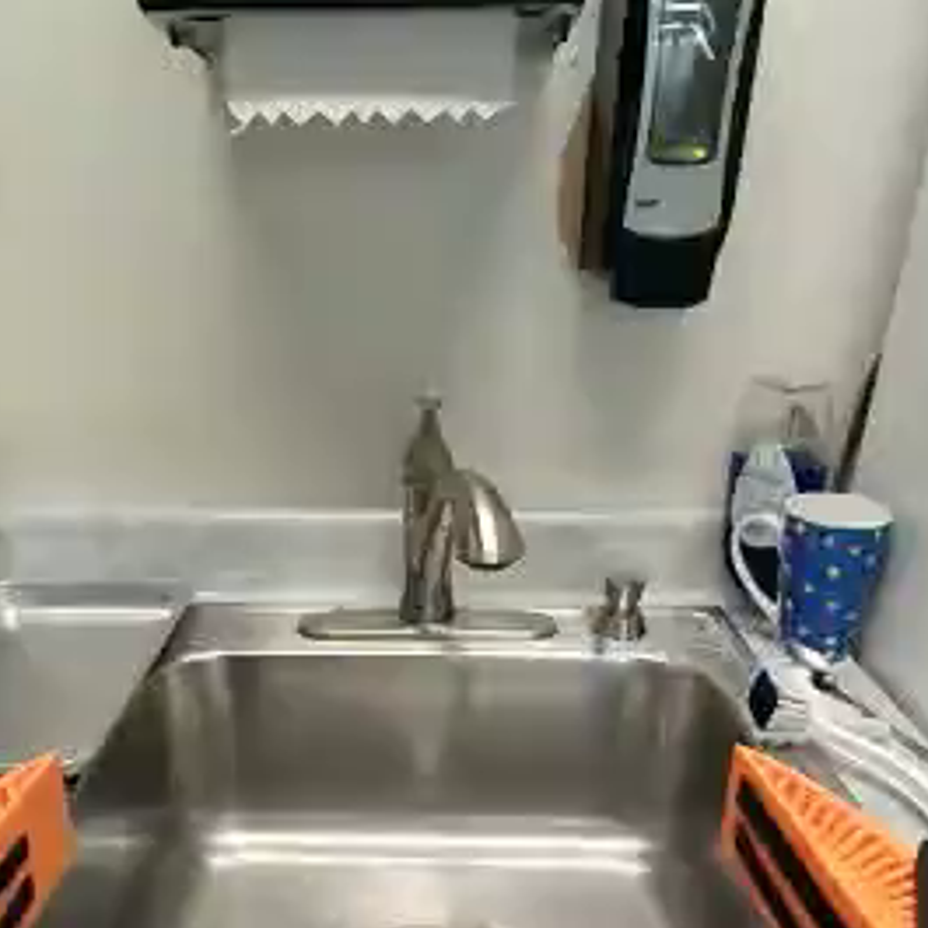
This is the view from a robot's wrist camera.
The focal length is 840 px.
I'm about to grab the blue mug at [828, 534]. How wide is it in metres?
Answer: 0.134 metres
